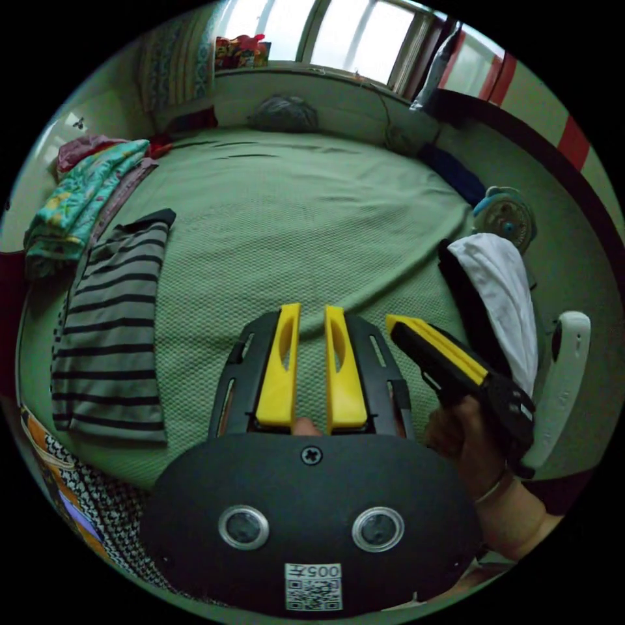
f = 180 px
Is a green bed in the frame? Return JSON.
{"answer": true}
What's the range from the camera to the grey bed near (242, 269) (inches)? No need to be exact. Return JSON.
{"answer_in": null}
